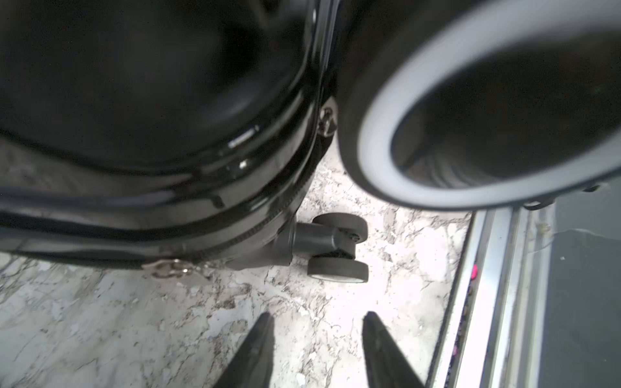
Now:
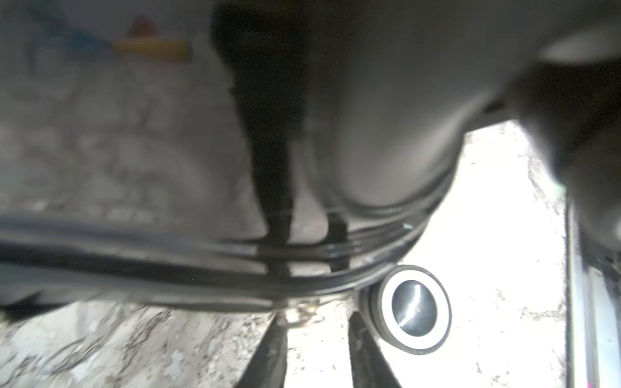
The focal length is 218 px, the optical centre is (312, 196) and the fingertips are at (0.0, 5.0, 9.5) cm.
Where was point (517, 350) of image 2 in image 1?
[423, 246]
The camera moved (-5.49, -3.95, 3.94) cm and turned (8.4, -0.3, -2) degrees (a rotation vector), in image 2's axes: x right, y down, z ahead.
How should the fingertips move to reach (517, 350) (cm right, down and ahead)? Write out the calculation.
In image 1: (423, 246)
Lens distortion: small
Corrected for the turn = (423, 246) rotated by (-8.4, 0.3, 2) degrees = (427, 285)
Shift in x = 427 - 517 = -90 px
Pixels from centre = 427 - 312 = 115 px
Depth = (focal length * move right - pixels from centre * move ahead) / shift = (218 * (-5.49) - 115 * 3.94) / (-90) = (-1196.82 - 453.1) / (-90) = -1649.92 / (-90) = 18.3 cm
Right of the camera ~ 17.3 cm
Down from the camera ~ 12.2 cm
Offset = (right, down, depth) - fingertips = (17.3, 12.2, 18.3) - (0.0, 5.0, 9.5) = (17.3, 7.2, 8.8) cm
If I closed now, would that point be between the fingertips? no
